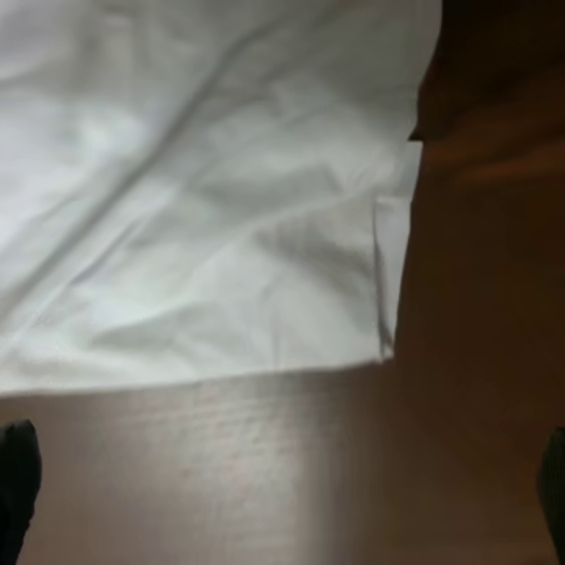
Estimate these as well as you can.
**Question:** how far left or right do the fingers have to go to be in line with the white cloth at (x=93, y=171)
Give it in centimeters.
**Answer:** Left 6.7 centimetres.

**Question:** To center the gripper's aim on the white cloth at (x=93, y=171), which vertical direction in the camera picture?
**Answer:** Up.

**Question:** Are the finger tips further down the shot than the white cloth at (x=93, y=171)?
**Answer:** Yes.

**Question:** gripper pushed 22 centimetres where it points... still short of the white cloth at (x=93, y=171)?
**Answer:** No.

